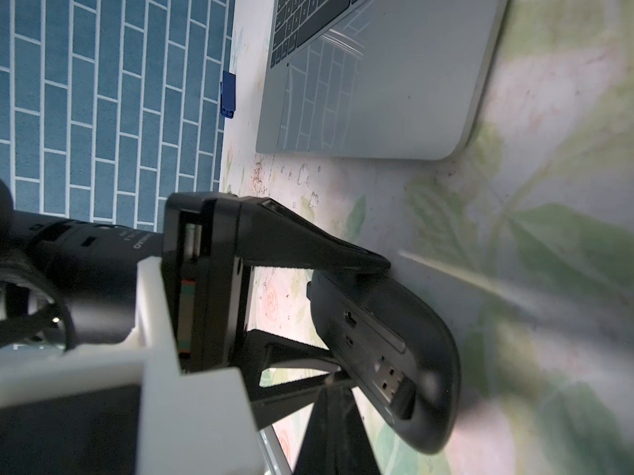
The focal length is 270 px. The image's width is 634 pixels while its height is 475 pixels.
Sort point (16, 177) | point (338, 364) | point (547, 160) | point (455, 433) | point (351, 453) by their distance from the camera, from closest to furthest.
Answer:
point (351, 453), point (547, 160), point (455, 433), point (338, 364), point (16, 177)

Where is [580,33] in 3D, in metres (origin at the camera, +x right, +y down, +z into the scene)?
(0.083, -0.060, 0.082)

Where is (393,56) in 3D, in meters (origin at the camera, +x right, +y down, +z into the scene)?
(0.042, -0.092, 0.147)

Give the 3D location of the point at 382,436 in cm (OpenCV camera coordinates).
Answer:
(3.7, 10.4, 14.4)

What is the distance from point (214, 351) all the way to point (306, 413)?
0.146 m

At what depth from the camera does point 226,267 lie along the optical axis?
0.346ft

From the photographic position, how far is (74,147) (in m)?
0.614

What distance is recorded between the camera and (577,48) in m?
0.082

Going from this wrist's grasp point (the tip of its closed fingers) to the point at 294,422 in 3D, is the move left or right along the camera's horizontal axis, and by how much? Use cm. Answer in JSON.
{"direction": "left", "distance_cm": 2.4}

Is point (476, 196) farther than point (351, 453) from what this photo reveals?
Yes

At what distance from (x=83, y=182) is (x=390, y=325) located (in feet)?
2.544

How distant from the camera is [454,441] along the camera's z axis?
0.355 feet

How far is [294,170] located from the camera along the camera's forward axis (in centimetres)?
27.3

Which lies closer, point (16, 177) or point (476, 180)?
point (476, 180)

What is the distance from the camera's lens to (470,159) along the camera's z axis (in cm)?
11.1

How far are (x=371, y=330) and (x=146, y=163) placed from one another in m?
0.739

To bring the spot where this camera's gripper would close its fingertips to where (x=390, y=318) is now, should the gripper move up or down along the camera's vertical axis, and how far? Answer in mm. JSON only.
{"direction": "up", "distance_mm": 19}

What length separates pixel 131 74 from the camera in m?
0.641

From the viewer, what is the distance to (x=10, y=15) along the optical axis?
54.8cm

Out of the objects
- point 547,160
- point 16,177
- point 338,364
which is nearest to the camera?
point 547,160

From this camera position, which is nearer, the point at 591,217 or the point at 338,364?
the point at 591,217

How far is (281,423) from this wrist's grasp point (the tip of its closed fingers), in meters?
0.212

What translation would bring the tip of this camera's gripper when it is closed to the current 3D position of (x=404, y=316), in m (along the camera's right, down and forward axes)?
(0.034, -0.021, 0.022)

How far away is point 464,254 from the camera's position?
11.1cm

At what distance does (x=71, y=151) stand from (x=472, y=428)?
823 millimetres

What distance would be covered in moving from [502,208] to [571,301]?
36 millimetres
